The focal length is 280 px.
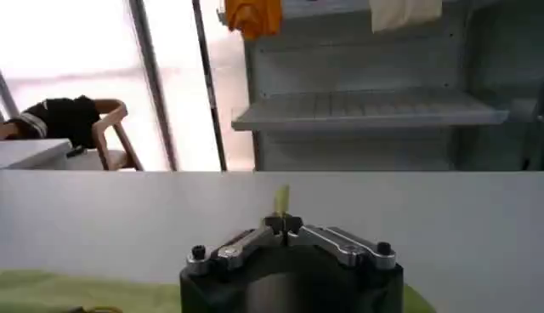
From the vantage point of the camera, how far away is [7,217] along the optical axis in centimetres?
42.8

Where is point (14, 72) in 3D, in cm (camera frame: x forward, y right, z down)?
(191.4, -179.2, -61.0)

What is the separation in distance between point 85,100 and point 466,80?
6.365ft

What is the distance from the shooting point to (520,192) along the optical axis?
0.361 meters

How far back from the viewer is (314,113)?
1.032 m

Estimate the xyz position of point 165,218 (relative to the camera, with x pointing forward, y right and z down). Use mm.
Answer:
(386, -151, 77)

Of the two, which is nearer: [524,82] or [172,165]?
[524,82]

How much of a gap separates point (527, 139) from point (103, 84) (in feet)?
7.023

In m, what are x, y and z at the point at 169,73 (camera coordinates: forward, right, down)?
(1.657, -0.625, -0.521)

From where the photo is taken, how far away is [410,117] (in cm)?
90.9

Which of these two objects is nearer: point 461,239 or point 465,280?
point 465,280

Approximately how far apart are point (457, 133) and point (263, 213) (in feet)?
3.841

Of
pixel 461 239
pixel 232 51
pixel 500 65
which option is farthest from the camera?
pixel 232 51

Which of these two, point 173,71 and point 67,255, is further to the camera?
point 173,71

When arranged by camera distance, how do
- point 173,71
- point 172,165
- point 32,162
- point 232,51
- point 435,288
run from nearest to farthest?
point 435,288
point 32,162
point 232,51
point 173,71
point 172,165

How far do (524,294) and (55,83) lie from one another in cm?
244.9

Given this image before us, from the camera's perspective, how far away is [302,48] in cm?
123.1

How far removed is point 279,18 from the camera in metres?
0.867

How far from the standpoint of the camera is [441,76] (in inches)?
45.95

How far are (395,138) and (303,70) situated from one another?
0.520m

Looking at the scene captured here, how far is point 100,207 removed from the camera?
1.406 ft

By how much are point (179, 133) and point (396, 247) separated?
5.586ft

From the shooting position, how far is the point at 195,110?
1711 mm
